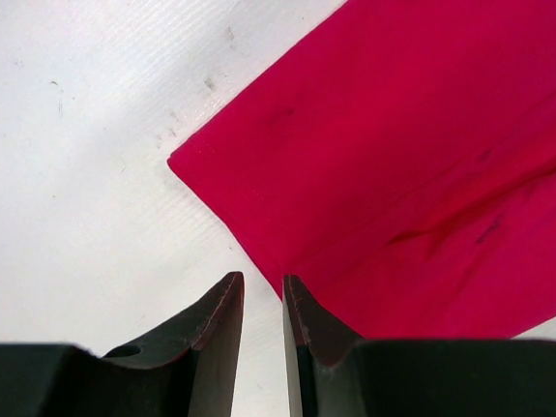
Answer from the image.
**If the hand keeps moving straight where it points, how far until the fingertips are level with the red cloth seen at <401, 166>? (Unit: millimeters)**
87 millimeters.

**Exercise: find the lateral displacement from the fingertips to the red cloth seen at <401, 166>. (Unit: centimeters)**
7.7 centimeters right.

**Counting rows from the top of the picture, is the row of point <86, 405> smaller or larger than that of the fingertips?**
Larger.

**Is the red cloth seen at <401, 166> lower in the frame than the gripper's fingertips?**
No.

